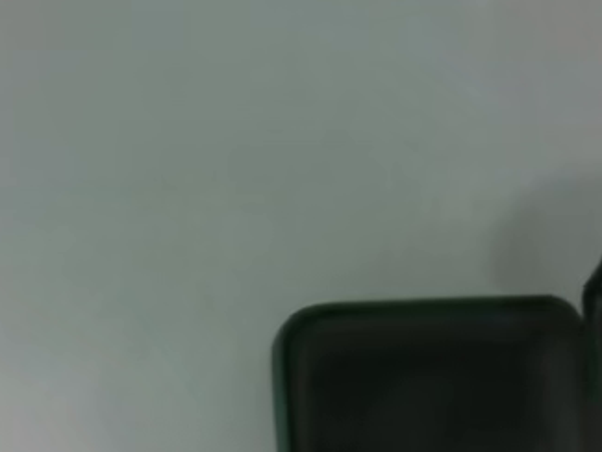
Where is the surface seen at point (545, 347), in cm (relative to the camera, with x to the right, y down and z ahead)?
(4.9, 2.5, 22.8)

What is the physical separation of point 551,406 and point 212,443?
0.224ft

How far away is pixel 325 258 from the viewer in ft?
0.78

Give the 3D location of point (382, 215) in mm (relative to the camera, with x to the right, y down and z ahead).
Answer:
(17, -2, 241)

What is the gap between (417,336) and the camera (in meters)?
0.23

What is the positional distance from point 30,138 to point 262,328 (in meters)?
0.06

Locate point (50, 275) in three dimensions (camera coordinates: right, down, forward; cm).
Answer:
(-5.2, 1.0, 23.0)

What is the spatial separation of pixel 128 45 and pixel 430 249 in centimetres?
7.8

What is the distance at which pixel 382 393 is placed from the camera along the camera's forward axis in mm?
224

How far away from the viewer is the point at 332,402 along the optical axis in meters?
0.22

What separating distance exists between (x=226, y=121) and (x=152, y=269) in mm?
36

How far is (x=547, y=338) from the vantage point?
228 mm

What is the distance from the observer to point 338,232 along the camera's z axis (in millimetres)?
239

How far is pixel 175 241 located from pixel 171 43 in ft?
0.14

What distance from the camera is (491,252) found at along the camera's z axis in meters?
0.24

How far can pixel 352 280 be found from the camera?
237mm

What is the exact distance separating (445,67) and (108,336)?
3.70 inches

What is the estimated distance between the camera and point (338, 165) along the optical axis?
0.24 m
